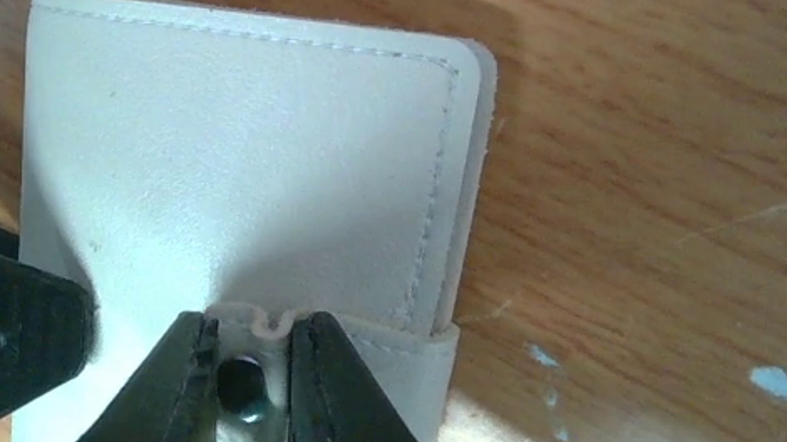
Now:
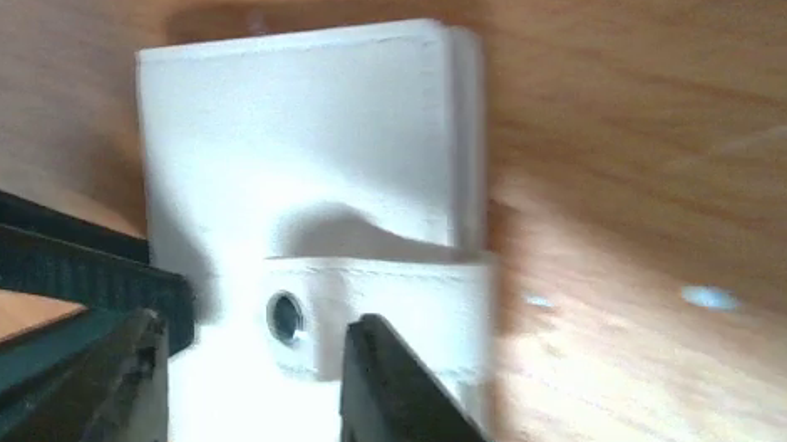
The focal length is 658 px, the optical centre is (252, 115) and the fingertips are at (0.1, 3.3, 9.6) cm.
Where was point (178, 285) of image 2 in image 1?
[71, 297]
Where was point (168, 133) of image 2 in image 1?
[62, 111]
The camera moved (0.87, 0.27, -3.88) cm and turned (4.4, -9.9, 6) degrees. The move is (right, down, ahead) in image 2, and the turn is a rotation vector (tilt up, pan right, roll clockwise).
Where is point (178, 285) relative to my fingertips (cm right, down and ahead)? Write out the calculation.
In image 1: (71, 297)
Lens distortion: small
Corrected for the turn = (71, 297) rotated by (-4.4, 9.9, -6) degrees = (208, 359)
Shift in y = 359 − 285 = 74 px
Pixels from centre = 359 − 115 = 244 px
Depth = (focal length × move down − pixels from centre × move ahead) ÷ shift = (658 × 0.27 − 244 × (-3.88)) ÷ 74 = (177.66 − (-946.72)) ÷ 74 = 1124.38 ÷ 74 = 15.2 cm
Right of the camera = (x − centre x) × depth ÷ focal length = (178 − 252) × 15.2 ÷ 658 = -1.7 cm
Down from the camera = (y − centre y) × depth ÷ focal length = (285 − 115) × 15.2 ÷ 658 = 3.9 cm
Offset = (right, down, depth) − fingertips = (-1.7, 3.9, 15.2) − (0.1, 3.3, 9.6) = (-1.8, 0.6, 5.6) cm
If I closed now, would that point be between the fingertips? no
